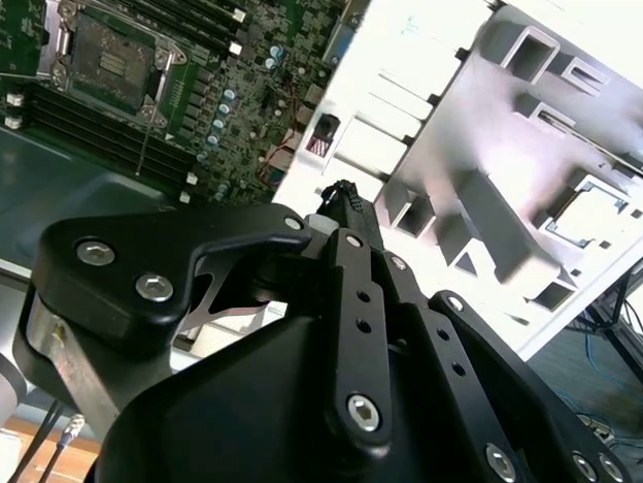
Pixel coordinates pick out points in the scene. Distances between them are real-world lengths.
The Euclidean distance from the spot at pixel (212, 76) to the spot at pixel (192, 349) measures 0.205 meters.
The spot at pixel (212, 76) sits 0.316 meters from the camera.
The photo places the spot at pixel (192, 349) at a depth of 0.263 meters.
